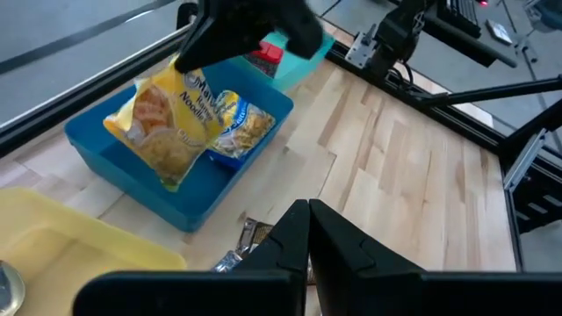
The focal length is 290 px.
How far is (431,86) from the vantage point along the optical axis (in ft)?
2.53

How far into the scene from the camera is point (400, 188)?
51.0cm

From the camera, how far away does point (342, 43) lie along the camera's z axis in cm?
74.6

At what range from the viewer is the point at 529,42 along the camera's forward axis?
4055 millimetres

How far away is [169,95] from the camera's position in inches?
10.45

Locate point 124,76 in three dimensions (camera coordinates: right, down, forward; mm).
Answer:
(-249, -131, 442)

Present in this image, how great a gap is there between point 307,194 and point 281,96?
0.16 metres

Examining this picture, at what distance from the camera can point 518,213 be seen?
0.74m

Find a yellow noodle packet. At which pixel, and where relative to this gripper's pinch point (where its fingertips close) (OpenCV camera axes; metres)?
(162, 127), offset (-0.127, -0.051, 0.166)

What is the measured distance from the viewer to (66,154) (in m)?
0.35

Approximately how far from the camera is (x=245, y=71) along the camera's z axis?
0.47m

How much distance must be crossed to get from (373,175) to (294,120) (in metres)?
0.17

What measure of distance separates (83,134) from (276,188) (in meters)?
0.25

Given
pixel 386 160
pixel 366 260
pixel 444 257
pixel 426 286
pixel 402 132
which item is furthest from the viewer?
pixel 402 132

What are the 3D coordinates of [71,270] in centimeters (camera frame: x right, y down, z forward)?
(-21.6, 11.2, 28.7)

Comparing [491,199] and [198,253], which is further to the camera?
[491,199]

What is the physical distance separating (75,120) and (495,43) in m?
1.24

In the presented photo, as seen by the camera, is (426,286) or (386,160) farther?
(386,160)
